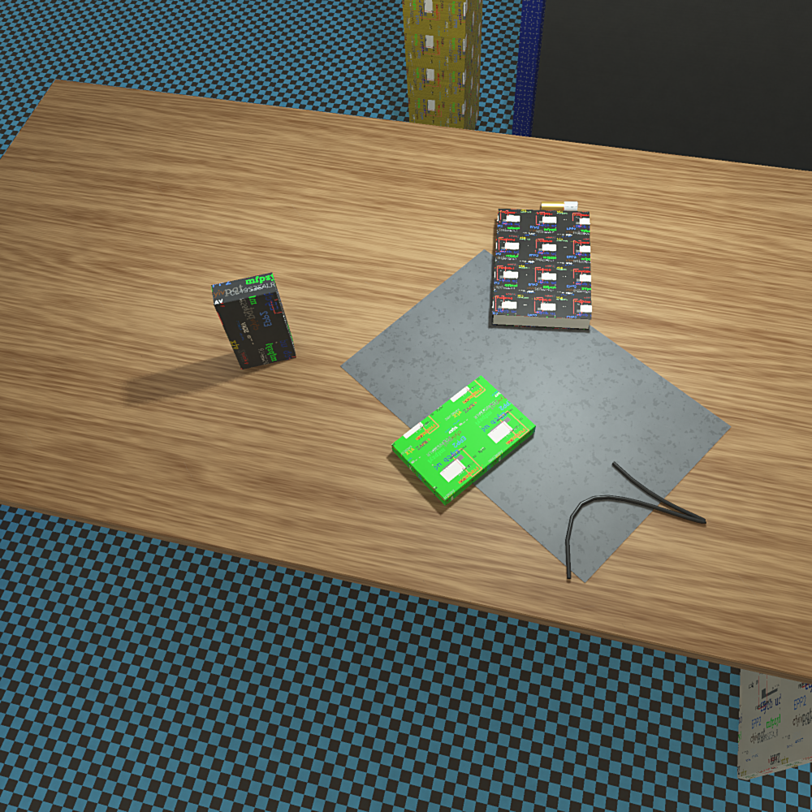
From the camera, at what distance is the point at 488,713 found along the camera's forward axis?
1.81m

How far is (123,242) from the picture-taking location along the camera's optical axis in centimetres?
146.6

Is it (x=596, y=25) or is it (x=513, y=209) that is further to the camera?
(x=596, y=25)

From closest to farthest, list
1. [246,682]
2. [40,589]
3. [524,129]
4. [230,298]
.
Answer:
1. [230,298]
2. [246,682]
3. [40,589]
4. [524,129]

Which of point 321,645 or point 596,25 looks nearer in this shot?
point 321,645

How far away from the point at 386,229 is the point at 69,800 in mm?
1447

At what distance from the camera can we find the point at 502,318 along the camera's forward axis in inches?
51.59

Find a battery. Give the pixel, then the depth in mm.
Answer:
(559,205), 1432 mm

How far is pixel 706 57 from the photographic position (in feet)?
6.81

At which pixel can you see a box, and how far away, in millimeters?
[254,320], 1207 millimeters

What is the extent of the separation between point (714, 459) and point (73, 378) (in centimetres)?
103.8

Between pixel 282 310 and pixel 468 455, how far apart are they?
0.36 metres

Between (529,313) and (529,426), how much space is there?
20.7cm

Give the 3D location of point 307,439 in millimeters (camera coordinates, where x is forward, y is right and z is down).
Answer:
(1236, -155, 53)

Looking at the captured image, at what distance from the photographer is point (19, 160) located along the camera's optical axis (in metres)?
1.59

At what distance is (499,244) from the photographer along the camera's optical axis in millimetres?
1374

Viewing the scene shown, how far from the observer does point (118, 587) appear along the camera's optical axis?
2012 mm

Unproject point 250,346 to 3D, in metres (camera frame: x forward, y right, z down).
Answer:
(1.259, -0.249, -0.096)

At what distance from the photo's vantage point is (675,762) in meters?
1.74
